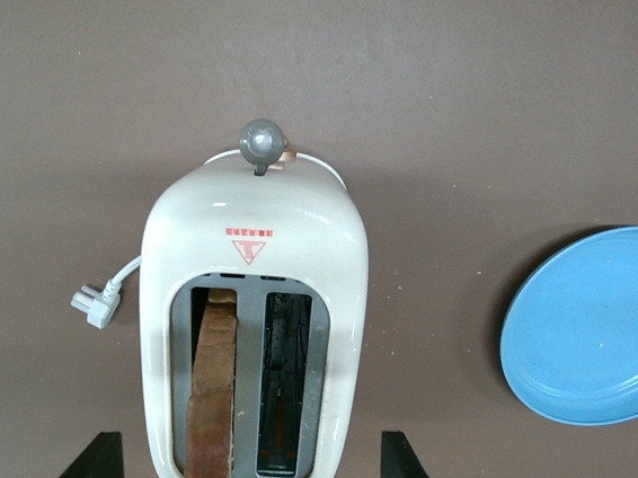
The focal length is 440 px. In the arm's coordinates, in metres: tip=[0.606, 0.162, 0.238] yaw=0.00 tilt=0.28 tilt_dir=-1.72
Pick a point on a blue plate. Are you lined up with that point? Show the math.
Blue plate: at (568, 343)
Where the gripper would land: (269, 325)
Gap right in the picture ≈ 0.275 m
Gap up in the picture ≈ -0.098 m
Picture right, in the arm's axes = (cos(yaw), sin(yaw)) = (cos(0.00), sin(0.00)) = (1.000, 0.000)
Picture up, in the arm's axes = (-sin(yaw), cos(yaw)) = (0.000, 1.000)
Move = gap right × picture right + gap up × picture up = 0.275 × (1.000, 0.000) + (-0.098) × (0.000, 1.000) = (0.275, -0.098) m
Target = tip + move = (0.606, 0.162) + (0.275, -0.098) = (0.881, 0.064) m
Distance to move = √(0.275² + (-0.098)²) = 0.292 m
Lined up (within 0.02 m)? 0.292 ≥ 0.02, so no
